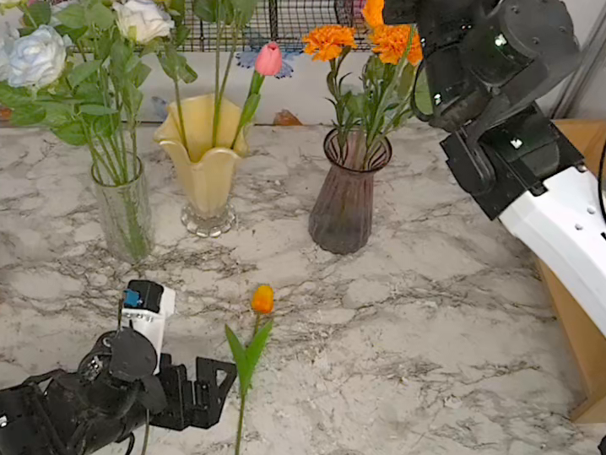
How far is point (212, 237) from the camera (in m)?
1.07
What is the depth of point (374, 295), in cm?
100.2
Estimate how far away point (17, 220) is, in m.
1.10
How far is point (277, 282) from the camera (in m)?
1.01
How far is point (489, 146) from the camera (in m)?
0.51
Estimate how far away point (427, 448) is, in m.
0.85
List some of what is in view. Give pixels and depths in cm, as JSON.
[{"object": "clear glass vase", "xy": [125, 214], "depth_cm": 97.8}]
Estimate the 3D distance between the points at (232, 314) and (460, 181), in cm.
52.5
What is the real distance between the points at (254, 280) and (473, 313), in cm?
34.1
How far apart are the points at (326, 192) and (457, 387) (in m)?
0.34
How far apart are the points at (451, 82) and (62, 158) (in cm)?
82.0
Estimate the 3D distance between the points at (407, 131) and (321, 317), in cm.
44.1
